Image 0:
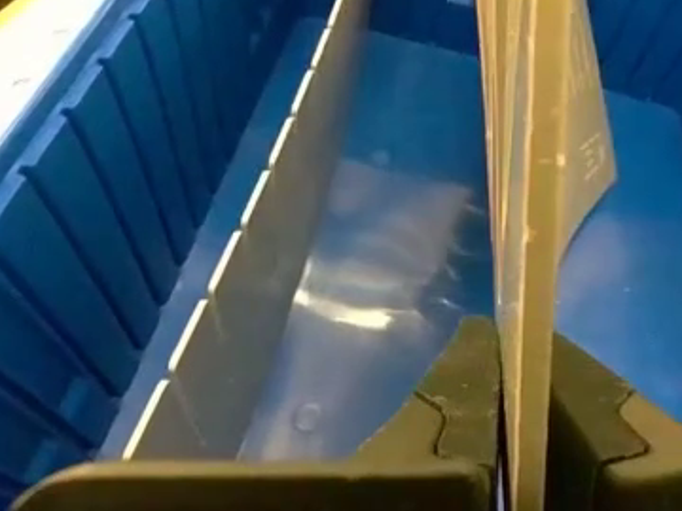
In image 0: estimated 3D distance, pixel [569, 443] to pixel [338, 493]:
4 cm
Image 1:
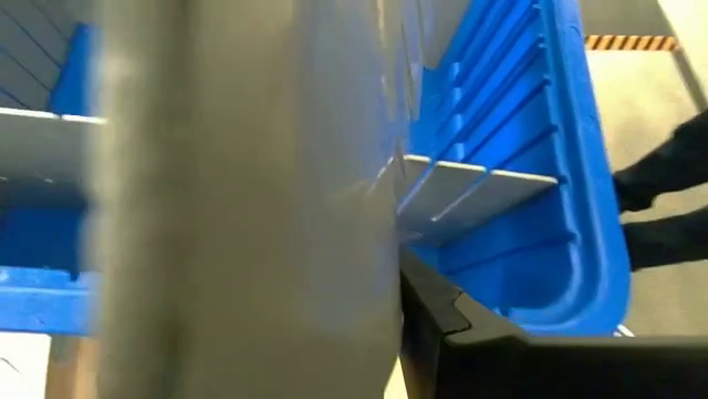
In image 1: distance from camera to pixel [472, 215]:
24 cm
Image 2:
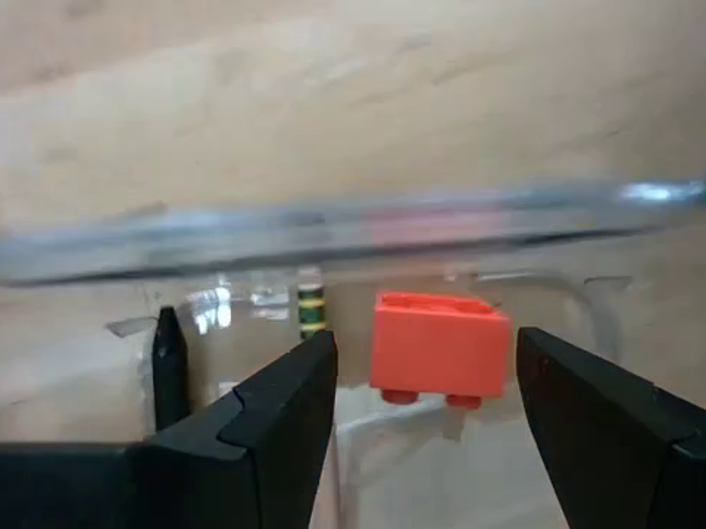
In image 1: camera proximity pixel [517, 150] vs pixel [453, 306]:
pixel [453, 306]
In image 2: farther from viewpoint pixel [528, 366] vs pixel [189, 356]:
pixel [189, 356]
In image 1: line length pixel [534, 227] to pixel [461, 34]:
23 cm
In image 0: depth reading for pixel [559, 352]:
8 cm
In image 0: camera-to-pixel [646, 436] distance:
6 cm
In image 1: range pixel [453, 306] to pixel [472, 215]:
18 cm
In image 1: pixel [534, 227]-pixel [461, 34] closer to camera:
pixel [534, 227]
